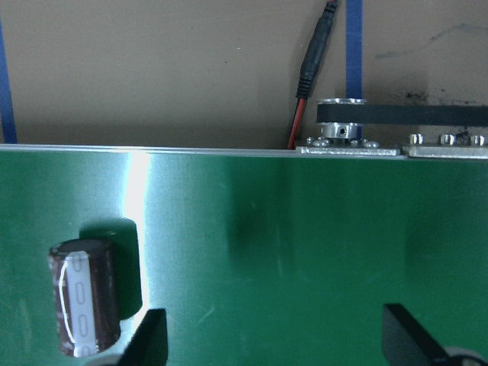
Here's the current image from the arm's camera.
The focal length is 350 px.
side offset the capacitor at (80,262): left: 4 inches
